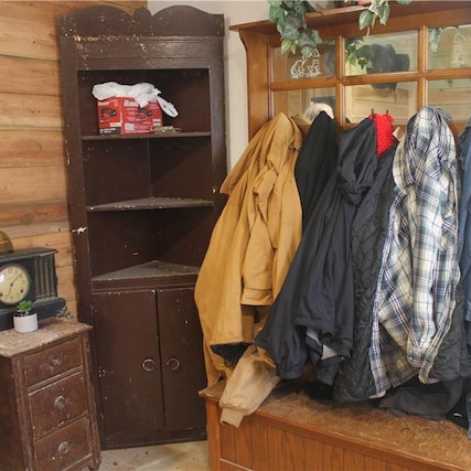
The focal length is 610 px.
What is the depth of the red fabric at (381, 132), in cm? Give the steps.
Endpoints: (373, 112), (381, 155)
Physical span ~ 14.8 cm
Apparent span = sqrt((381 - 373)**2 + (155 - 112)**2) = 44 px
Distance from the camera = focal length * physical span / apparent span = 610 * 14.8 / 44 = 205.2 cm
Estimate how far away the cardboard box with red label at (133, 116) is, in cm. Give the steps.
Endpoints: (97, 116), (163, 113)
Physical span ~ 28.1 cm
Apparent span = sqrt((163 - 97)**2 + (116 - 113)**2) = 66 px
Distance from the camera = focal length * physical span / apparent span = 610 * 28.1 / 66 = 259.7 cm
